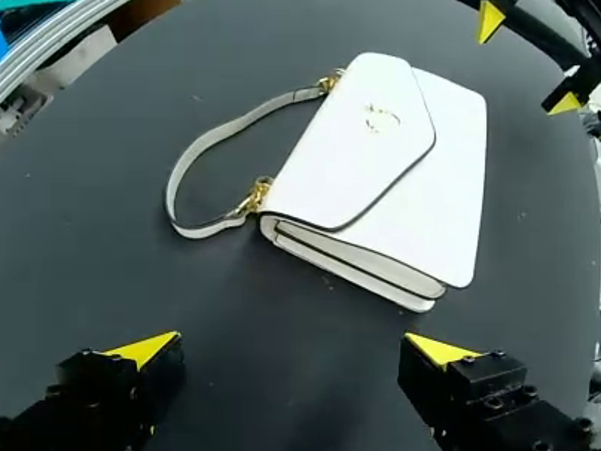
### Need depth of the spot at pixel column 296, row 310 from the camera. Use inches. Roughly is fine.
The spot at pixel column 296, row 310 appears at a camera distance of 8 in.

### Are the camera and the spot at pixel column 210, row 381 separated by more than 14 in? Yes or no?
no

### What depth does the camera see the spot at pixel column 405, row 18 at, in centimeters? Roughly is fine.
Relative to the camera, the spot at pixel column 405, row 18 sits at a depth of 43 cm.

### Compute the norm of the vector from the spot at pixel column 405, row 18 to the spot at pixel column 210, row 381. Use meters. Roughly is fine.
The real-world distance between the spot at pixel column 405, row 18 and the spot at pixel column 210, row 381 is approximately 0.57 m.

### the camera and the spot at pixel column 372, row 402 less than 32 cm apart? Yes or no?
yes

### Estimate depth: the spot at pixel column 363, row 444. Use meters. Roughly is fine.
The spot at pixel column 363, row 444 has a depth from the camera of 0.17 m.

